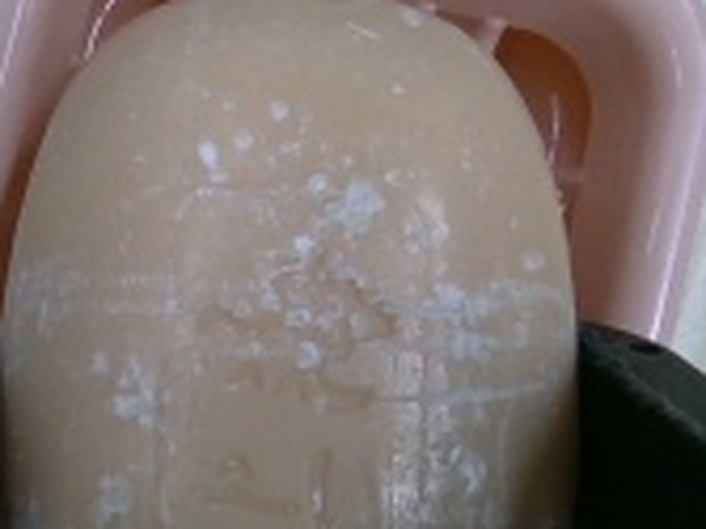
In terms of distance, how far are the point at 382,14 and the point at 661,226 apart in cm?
4.1

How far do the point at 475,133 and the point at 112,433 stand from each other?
4.1cm

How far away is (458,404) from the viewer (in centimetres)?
7.9

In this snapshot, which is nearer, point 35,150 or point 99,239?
point 99,239

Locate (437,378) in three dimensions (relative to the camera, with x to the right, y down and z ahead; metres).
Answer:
(0.007, 0.010, 0.078)

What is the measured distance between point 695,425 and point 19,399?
0.06 metres

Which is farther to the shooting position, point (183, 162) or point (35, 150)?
point (35, 150)

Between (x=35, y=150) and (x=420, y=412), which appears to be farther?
(x=35, y=150)

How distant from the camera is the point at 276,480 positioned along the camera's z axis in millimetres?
74

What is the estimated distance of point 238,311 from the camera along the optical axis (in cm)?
7.5

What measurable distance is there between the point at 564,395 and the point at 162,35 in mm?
49

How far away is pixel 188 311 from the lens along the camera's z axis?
0.245 ft

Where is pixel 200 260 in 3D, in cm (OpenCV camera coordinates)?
(-1.3, 0.0, 7.6)

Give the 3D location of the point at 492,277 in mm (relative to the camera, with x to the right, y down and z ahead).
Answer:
(12, 1, 82)

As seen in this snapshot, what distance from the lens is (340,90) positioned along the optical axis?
8.2cm

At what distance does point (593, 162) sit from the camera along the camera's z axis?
0.12 metres

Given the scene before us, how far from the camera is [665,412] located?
0.269 feet

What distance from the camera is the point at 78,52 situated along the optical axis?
0.11 metres

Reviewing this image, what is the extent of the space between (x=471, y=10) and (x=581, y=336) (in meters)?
0.04

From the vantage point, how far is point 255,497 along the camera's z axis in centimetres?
7.3
